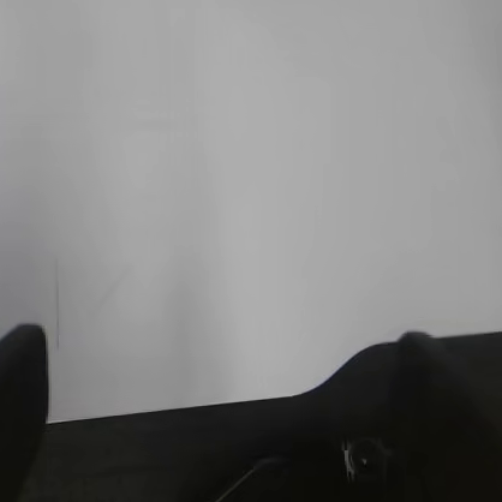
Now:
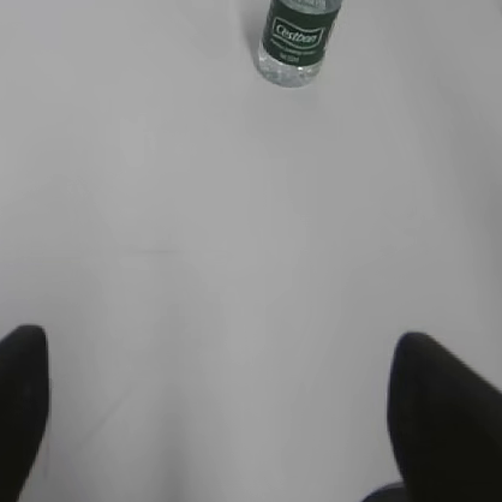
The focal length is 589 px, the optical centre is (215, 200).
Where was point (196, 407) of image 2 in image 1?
[194, 283]
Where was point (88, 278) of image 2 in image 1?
[81, 156]
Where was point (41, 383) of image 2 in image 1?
on the gripper
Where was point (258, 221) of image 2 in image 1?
[255, 87]
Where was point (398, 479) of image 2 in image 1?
[380, 342]
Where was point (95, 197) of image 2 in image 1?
[81, 65]
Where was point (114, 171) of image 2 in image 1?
[99, 32]
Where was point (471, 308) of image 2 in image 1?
[469, 175]
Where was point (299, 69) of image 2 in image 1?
out of view
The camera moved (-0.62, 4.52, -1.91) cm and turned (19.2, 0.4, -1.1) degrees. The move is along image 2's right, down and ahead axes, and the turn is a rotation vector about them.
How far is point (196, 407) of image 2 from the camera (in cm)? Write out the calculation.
In image 1: (194, 283)
Lens distortion: small
Without the rotation = (194, 283) rotated by (-19.2, -0.4, 1.1) degrees = (183, 502)
Parallax in y = 502 - 407 = 95 px
Pixels from centre = 502 - 200 = 302 px
Depth = (focal length * move down - pixels from centre * move ahead) / parallax = (589 * 4.52 - 302 * (-1.91)) / 95 = (2662.28 - (-576.82)) / 95 = 3239.1 / 95 = 34.1 cm
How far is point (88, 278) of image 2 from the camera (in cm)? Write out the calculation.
In image 1: (81, 156)
Lens distortion: small
Without the rotation = (81, 156) rotated by (-19.2, -0.4, 1.1) degrees = (71, 354)
Parallax in y = 354 - 278 = 76 px
Pixels from centre = 354 - 200 = 154 px
Depth = (focal length * move down - pixels from centre * move ahead) / parallax = (589 * 4.52 - 154 * (-1.91)) / 76 = (2662.28 - (-294.14)) / 76 = 2956.42 / 76 = 38.9 cm
